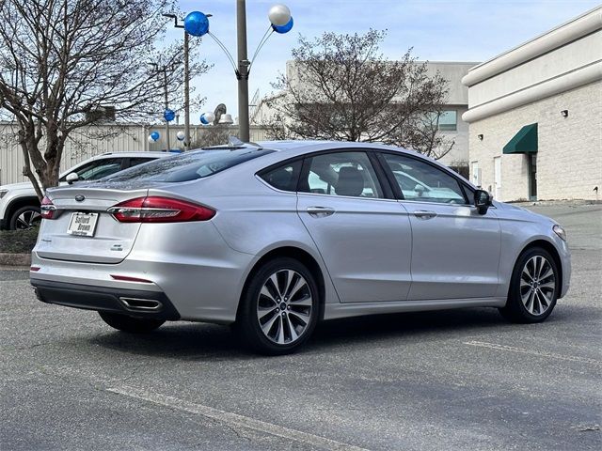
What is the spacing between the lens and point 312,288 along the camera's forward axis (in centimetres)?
639

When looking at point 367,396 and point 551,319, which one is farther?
point 551,319

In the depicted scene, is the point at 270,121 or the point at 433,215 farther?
the point at 270,121

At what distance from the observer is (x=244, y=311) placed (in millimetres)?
6043

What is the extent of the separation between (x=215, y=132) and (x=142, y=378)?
113 feet

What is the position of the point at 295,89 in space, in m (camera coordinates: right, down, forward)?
(-0.16, -4.27, 27.97)

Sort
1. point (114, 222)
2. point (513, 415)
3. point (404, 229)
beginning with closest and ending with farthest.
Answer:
1. point (513, 415)
2. point (114, 222)
3. point (404, 229)

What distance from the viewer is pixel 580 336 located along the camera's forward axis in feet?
24.0

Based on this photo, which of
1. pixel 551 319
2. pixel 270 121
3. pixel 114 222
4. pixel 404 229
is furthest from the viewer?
pixel 270 121

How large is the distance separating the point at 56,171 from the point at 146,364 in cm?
1039

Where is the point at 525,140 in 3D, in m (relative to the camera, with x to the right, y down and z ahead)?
(9.12, -3.46, 36.19)

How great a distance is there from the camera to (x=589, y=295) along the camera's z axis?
33.0ft

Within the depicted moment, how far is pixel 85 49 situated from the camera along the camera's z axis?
579 inches

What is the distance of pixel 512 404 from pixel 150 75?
11641mm

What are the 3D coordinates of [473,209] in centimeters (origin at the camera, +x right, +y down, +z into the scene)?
(147, -13, 757)

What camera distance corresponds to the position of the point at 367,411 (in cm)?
482

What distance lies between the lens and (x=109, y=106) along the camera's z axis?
1541cm

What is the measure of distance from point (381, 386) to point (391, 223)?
1842mm

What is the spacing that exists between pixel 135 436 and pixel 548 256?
4.94 metres

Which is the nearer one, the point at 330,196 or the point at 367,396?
the point at 367,396

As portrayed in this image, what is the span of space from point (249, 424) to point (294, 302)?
1.89 meters

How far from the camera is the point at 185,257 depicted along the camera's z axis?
5.79 m

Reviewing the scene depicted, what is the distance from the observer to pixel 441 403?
16.4 ft
